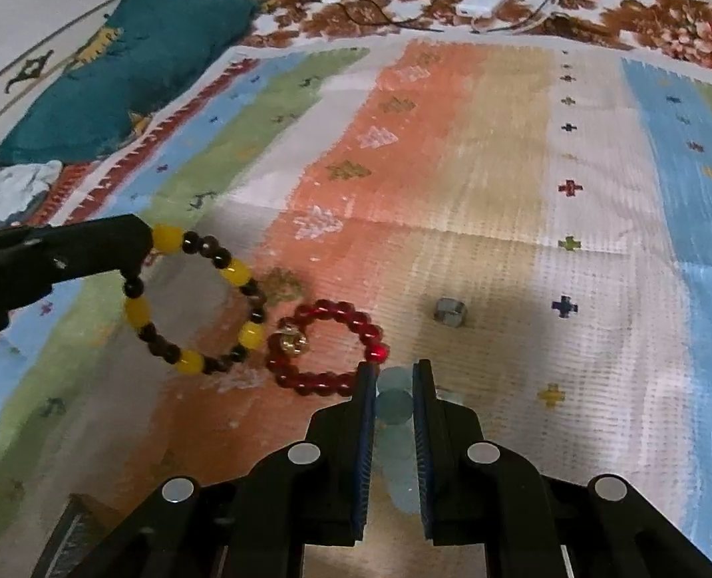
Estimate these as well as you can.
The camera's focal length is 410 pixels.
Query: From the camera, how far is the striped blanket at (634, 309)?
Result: 20.8 cm
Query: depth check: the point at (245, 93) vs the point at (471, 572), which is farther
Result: the point at (245, 93)
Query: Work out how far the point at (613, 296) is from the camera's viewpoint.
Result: 21.7 cm
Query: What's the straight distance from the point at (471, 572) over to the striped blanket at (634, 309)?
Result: 17.7 cm
